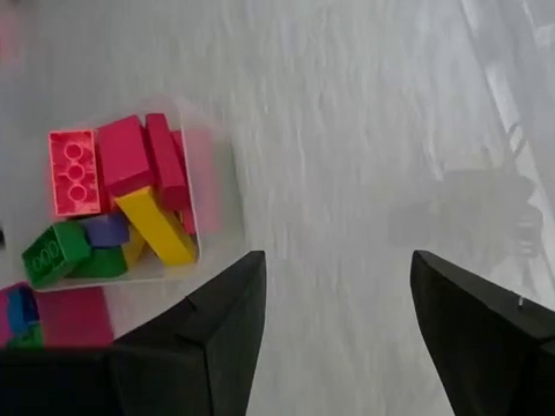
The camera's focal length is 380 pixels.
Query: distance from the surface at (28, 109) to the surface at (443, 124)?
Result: 16.6 in.
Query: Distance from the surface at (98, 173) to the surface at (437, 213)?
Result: 9.9 in.
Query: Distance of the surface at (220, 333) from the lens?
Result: 2.6 in.
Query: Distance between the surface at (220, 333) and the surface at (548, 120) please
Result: 9.5 in.
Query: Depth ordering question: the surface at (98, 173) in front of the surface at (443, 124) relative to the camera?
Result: No.
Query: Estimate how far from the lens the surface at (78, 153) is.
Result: 12.1 in.
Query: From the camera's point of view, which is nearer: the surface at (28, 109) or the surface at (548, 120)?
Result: The surface at (548, 120).
